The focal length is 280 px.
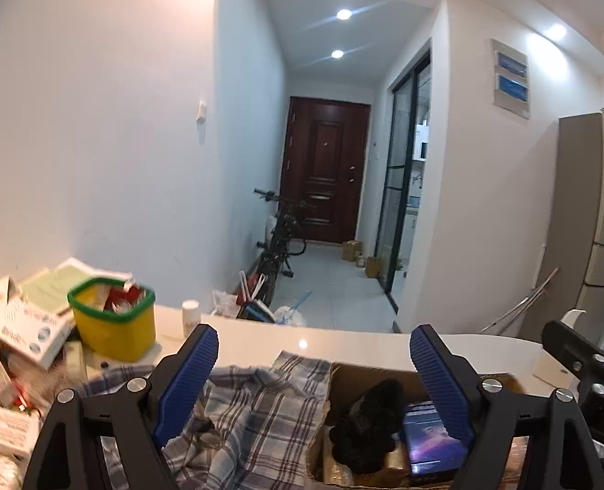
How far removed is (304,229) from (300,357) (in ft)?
12.505

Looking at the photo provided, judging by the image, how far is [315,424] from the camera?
0.887 feet

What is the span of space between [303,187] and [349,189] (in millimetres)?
676

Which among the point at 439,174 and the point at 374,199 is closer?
the point at 439,174

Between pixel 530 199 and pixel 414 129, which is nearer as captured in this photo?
pixel 530 199

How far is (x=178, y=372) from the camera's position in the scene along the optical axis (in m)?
0.080

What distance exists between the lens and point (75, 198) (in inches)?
20.17

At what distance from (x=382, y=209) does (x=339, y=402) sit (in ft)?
9.822

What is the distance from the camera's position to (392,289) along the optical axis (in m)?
2.563

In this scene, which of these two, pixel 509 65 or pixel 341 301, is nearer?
pixel 509 65

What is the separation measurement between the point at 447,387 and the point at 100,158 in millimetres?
823

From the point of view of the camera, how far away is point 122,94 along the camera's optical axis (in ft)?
1.952

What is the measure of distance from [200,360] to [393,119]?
3.276 metres

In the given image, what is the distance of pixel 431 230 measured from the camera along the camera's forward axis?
4.870ft

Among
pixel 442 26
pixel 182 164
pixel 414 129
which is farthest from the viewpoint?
pixel 414 129

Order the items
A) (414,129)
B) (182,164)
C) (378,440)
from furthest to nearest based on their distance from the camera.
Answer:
(414,129) → (182,164) → (378,440)

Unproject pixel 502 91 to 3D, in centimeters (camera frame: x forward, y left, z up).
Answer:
(120.9, -122.3, 96.2)

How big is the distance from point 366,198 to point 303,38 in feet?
7.431

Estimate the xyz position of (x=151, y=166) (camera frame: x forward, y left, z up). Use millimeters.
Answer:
(852, 526, 275)

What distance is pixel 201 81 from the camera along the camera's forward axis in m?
1.067

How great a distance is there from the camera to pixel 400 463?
0.153m

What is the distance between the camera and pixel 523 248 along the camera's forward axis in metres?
1.425

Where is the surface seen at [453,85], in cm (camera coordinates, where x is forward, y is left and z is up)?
(124.6, -85.3, 92.7)
